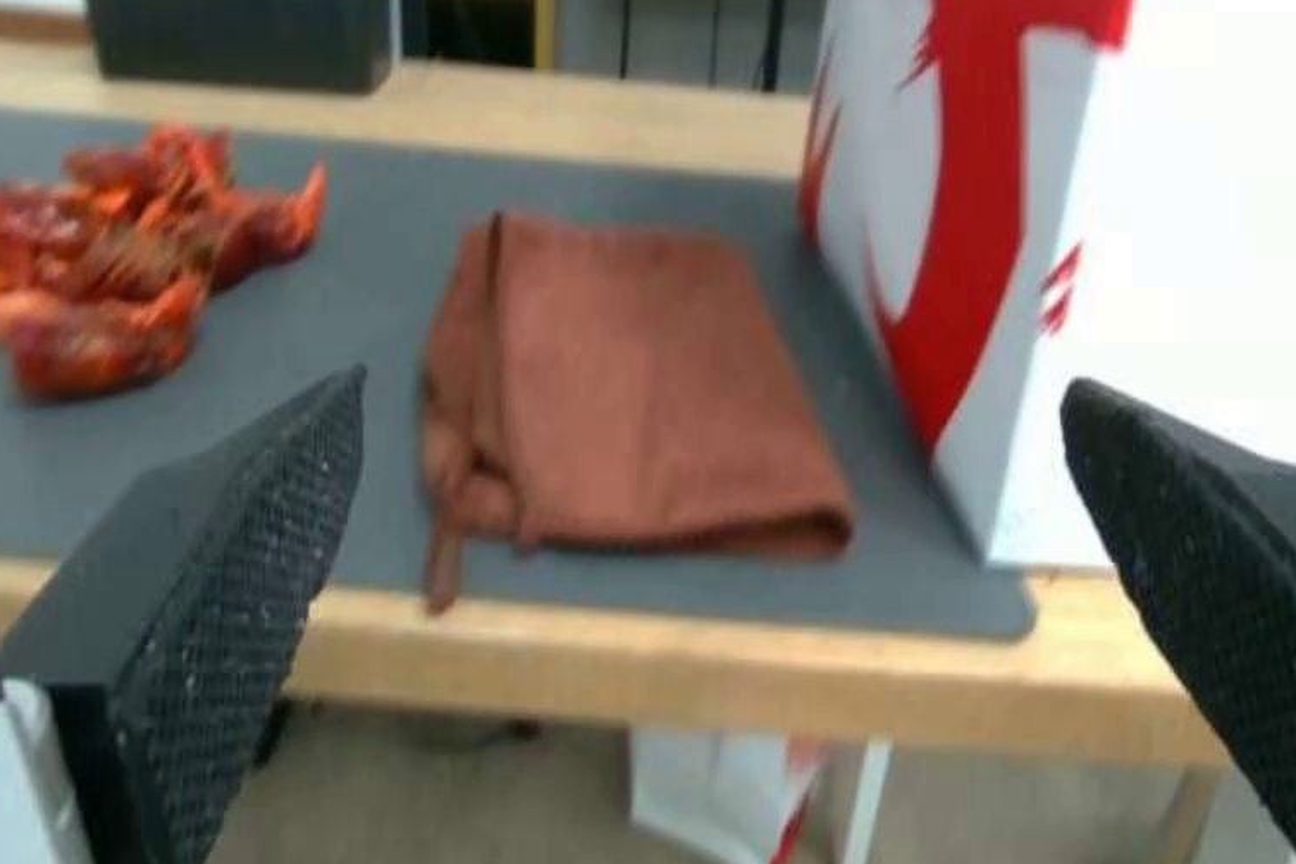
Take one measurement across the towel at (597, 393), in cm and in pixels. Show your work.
Physical span ≈ 16.6 cm
Opposite edges: (419, 418), (798, 366)
Span in pixels = √((798 - 419)² + (418 - 366)²) = 383 px
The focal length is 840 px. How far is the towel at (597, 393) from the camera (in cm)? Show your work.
Distance = focal length × physical span / span in pixels = 840 × 16.6 / 383 = 36.4 cm
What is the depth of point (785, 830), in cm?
105.2
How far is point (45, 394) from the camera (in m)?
0.33
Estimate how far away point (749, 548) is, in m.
0.30
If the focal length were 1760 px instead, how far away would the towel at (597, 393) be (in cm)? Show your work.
Distance = focal length × physical span / span in pixels = 1760 × 16.6 / 383 = 76.3 cm
